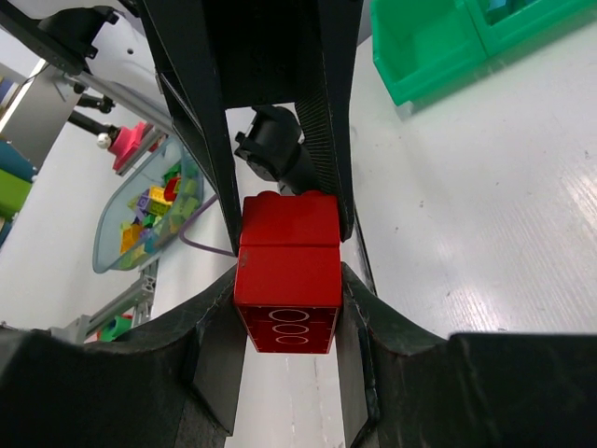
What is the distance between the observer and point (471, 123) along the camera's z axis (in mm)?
429

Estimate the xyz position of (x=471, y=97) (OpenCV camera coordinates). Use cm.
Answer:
(20.3, -15.3, 44.5)

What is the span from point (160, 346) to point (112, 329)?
3.030ft

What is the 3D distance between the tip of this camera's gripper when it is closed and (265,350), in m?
0.04

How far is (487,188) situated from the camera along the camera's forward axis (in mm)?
382

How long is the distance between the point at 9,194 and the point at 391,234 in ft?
8.30

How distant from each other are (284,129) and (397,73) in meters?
0.18

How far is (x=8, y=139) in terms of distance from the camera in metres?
0.73

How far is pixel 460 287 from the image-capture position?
357mm

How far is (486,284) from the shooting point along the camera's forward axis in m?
0.34

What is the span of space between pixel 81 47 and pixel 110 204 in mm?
666

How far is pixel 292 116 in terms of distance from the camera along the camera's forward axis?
0.48m

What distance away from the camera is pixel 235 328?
0.11m

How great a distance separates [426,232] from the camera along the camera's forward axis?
1.341 ft

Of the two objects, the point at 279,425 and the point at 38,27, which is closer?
the point at 38,27

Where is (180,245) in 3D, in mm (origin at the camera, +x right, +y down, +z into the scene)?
(-278, 53, 810)

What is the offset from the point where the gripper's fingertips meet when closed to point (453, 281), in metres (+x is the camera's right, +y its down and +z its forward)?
(0.153, 0.041, 0.215)

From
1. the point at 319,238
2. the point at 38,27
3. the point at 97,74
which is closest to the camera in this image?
the point at 319,238

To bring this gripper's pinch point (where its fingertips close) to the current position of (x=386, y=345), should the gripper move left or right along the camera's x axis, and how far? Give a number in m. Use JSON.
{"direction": "right", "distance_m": 0.020}

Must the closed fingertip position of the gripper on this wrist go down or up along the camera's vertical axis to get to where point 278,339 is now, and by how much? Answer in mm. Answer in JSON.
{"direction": "down", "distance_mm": 26}

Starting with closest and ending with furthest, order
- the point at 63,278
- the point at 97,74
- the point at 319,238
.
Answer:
the point at 319,238 < the point at 97,74 < the point at 63,278

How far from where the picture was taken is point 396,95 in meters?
0.48

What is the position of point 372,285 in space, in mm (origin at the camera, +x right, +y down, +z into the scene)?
(78, 73, 427)

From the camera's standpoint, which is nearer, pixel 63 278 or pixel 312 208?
pixel 312 208

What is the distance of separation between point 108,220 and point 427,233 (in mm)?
858

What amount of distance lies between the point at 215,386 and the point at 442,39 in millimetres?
572

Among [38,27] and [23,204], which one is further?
[23,204]
